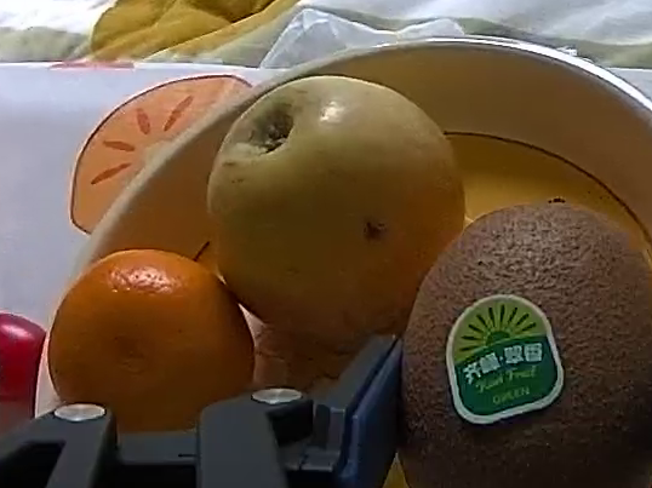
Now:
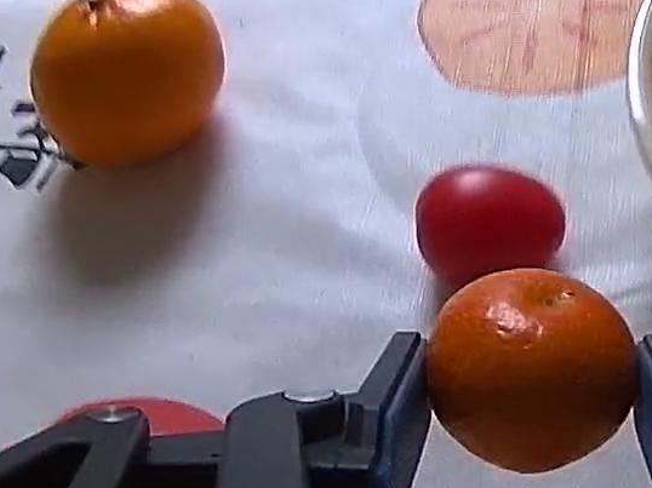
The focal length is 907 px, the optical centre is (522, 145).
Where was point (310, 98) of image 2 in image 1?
out of view
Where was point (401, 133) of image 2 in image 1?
[27, 260]
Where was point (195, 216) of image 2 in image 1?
out of view
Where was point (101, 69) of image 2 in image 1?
out of view
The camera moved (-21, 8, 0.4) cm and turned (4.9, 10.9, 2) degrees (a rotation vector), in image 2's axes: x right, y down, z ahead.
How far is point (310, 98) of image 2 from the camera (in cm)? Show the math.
Match in image 1: out of view, so can't triangulate
Estimated depth ≈ 27.6 cm
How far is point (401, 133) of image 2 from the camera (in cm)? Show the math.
Match in image 1: (27, 260)
Lens distortion: too large to triangulate
Estimated depth ≈ 26.1 cm
